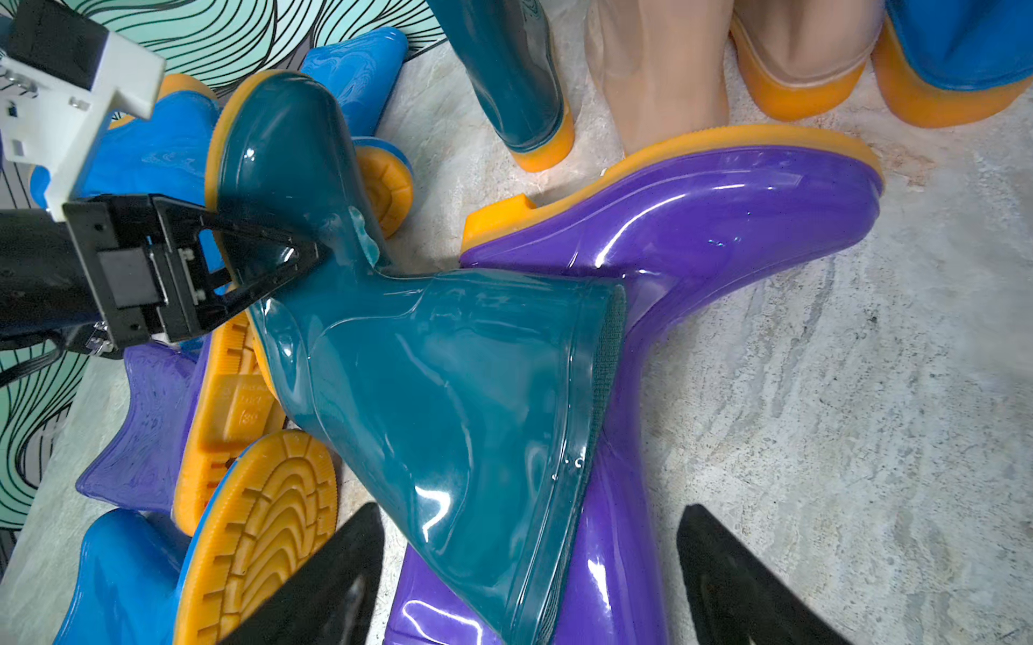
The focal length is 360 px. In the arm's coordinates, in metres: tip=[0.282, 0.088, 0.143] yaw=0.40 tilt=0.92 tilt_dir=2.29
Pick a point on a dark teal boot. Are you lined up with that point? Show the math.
Dark teal boot: at (450, 374)
Going straight down, the gripper lands at: (600, 506)
Offset right in the image ≈ -0.071 m
Offset up in the image ≈ 0.059 m
Image right, in the arm's axes = (cos(yaw), sin(yaw)) = (cos(0.40), sin(0.40)) = (0.921, 0.389)
Image up, in the arm's axes = (-sin(yaw), cos(yaw)) = (-0.389, 0.921)
Move = offset right × image right + offset up × image up = -0.071 × (0.921, 0.389) + 0.059 × (-0.389, 0.921) = (-0.088, 0.027) m
New position = tip + move = (0.282, 0.088) + (-0.088, 0.027) = (0.194, 0.115) m
Distance to move = √((-0.088)² + 0.027²) = 0.092 m
Lined up (within 0.02 m)? 0.092 ≥ 0.02, so no
